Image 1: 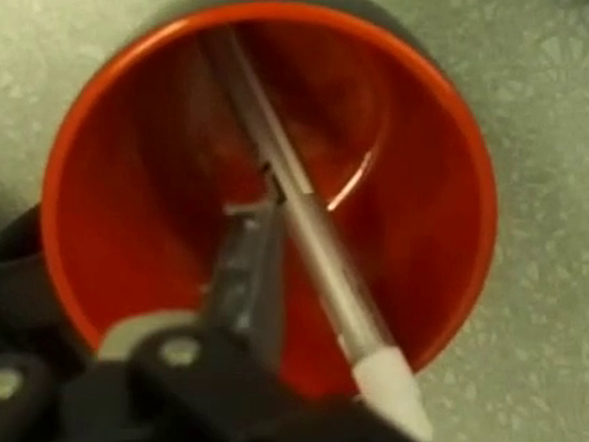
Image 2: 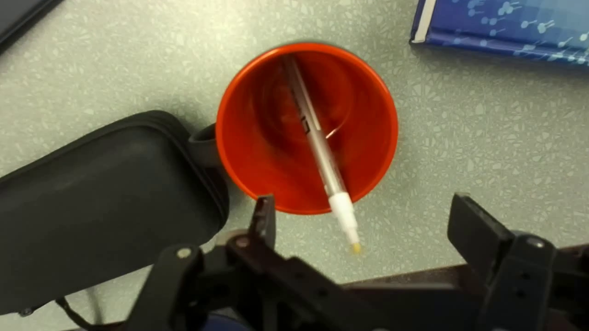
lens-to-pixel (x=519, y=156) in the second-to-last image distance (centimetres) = 28.5
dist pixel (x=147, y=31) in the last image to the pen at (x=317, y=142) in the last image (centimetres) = 14.3
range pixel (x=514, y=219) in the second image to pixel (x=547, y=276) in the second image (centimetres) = 21.4
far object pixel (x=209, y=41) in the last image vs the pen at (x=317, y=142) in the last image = pixel (x=209, y=41) in the last image
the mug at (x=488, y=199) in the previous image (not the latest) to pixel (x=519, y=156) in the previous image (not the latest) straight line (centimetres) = 9.2
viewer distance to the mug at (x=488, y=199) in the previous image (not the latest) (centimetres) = 19.8
